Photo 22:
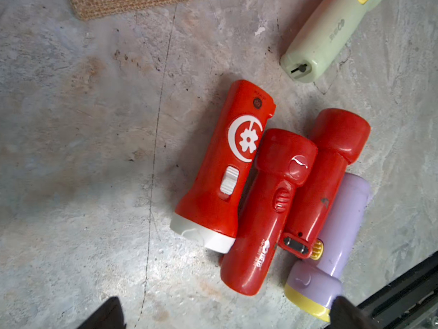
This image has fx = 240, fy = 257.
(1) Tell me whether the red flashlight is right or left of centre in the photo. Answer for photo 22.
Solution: Right.
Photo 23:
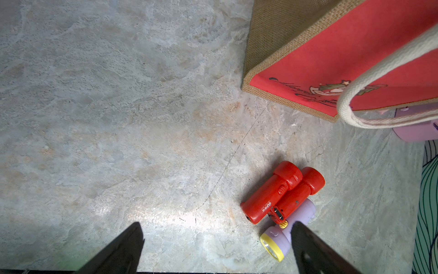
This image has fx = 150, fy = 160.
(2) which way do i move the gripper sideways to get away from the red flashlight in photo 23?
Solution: Left.
